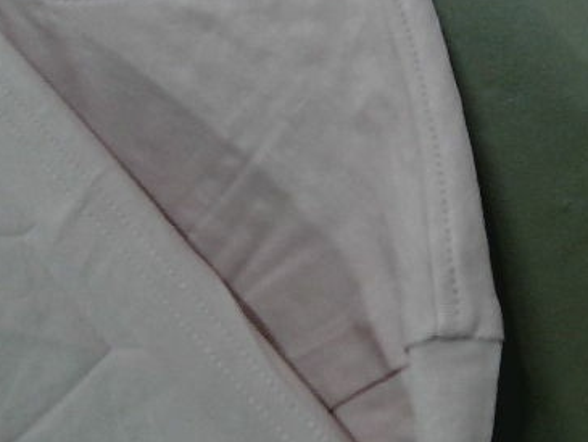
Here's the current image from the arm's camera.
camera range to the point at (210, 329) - 19.7 centimeters
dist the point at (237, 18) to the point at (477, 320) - 10.2 centimeters
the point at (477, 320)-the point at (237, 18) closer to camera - the point at (477, 320)
